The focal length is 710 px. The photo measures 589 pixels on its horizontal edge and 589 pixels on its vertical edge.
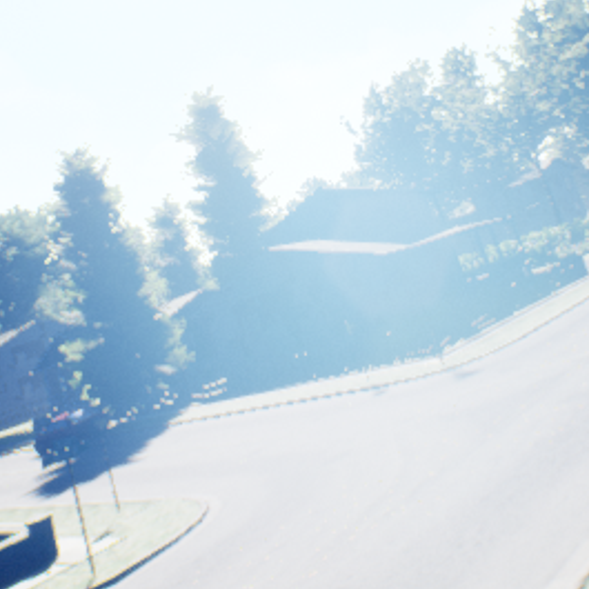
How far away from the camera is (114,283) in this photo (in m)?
41.6

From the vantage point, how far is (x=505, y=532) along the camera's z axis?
10368 mm

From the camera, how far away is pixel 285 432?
75.8ft

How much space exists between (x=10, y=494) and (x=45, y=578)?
51.0 feet

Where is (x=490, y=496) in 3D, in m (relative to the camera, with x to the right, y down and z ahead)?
(3.05, 2.93, 11.83)

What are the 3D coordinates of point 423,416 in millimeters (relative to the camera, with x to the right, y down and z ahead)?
(3253, 2788, 18708)

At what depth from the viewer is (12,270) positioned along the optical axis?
2735 inches

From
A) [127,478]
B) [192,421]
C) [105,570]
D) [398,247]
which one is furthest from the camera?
[398,247]

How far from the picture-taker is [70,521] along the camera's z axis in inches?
805

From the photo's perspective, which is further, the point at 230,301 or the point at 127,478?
the point at 230,301

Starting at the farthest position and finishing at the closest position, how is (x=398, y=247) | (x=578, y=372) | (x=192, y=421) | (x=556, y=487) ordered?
1. (x=398, y=247)
2. (x=192, y=421)
3. (x=578, y=372)
4. (x=556, y=487)

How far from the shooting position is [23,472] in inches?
1401

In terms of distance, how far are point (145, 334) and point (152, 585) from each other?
2961cm

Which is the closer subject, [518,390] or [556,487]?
[556,487]

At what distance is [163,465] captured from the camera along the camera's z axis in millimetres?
24625

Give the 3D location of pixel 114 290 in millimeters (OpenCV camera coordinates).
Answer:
(-10178, -716, 41908)

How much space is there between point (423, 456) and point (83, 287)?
98.5ft

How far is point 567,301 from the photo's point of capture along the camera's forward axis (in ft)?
99.3

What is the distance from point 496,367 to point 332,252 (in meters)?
17.3

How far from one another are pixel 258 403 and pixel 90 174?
1963cm

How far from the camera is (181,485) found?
20.7 meters

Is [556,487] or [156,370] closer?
[556,487]

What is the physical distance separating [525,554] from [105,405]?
128 ft
